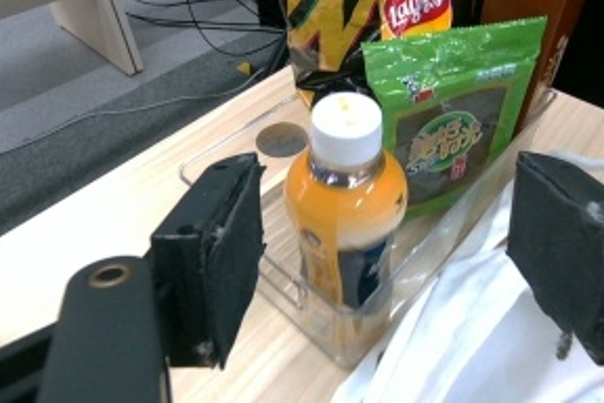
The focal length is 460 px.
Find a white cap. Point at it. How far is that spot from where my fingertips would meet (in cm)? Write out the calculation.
Where the fingertips would meet: pixel (388, 181), depth ≈ 11.4 cm
White cap: pixel (344, 135), depth ≈ 18.3 cm
Ahead = object depth - fingertip depth = 18.3 - 11.4 = 6.9 cm
Right of the fingertips ≈ -1.1 cm
Down from the fingertips ≈ -1.4 cm
Distance = sqrt(ahead^2 + right^2 + down^2) = sqrt(6.9^2 + (-1.1)^2 + (-1.4)^2) = 7.1 cm
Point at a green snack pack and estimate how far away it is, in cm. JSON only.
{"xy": [447, 76], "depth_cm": 27.2}
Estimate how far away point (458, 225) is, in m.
0.307
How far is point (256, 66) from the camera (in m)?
1.661
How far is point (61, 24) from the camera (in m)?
1.801
